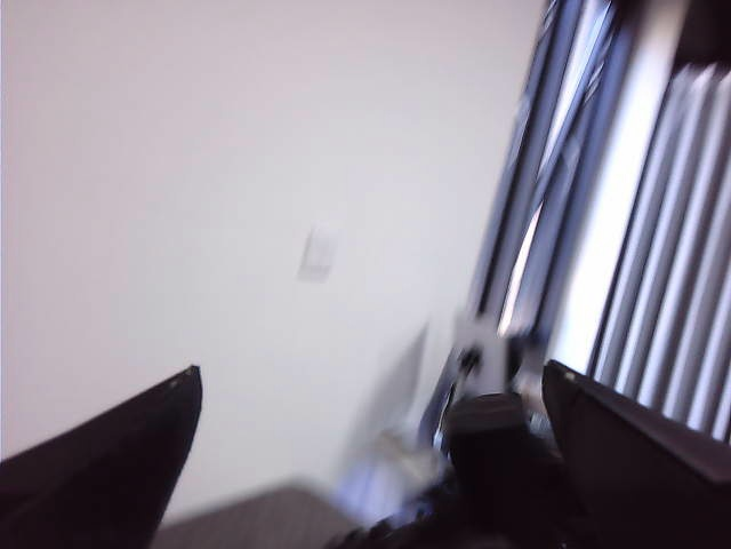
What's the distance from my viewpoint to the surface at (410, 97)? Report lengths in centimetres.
~123.2 centimetres
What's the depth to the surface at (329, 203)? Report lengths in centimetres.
~108.0 centimetres
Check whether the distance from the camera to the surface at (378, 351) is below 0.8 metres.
no
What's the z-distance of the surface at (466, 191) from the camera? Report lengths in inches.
~61.0 inches
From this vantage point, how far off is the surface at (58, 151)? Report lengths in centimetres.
~67.4 centimetres
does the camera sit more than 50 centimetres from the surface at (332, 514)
yes
